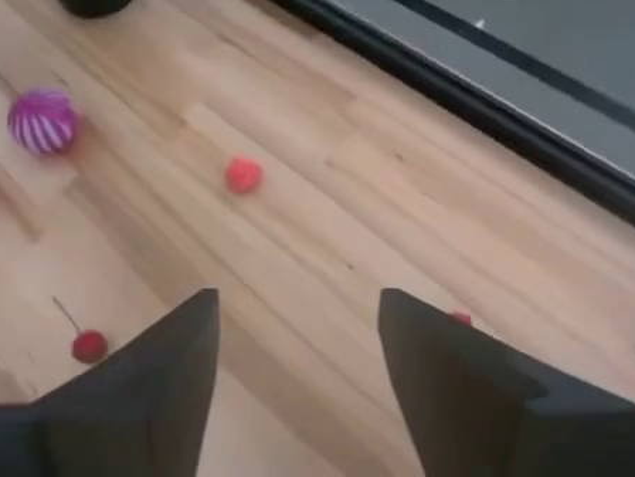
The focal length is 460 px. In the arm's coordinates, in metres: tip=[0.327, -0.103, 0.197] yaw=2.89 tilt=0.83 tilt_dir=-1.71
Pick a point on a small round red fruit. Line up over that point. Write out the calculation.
Small round red fruit: pixel (88, 347)
Going straight down, the gripper lands at: (319, 399)
Gap right in the image ≈ -0.152 m
Gap up in the image ≈ 0.032 m
Image right, in the arm's axes = (cos(yaw), sin(yaw)) = (cos(2.89), sin(2.89)) = (-0.969, 0.249)
Image up, in the arm's axes = (-sin(yaw), cos(yaw)) = (-0.249, -0.969)
Move = gap right · image right + gap up · image up = -0.152 · (-0.969, 0.249) + 0.032 · (-0.249, -0.969) = (0.139, -0.069) m
New position = tip + move = (0.327, -0.103) + (0.139, -0.069) = (0.466, -0.172) m
Distance to move = √(0.139² + (-0.069)²) = 0.155 m
Lined up to begin with (within 0.02 m)? 0.155 ≥ 0.02, so no
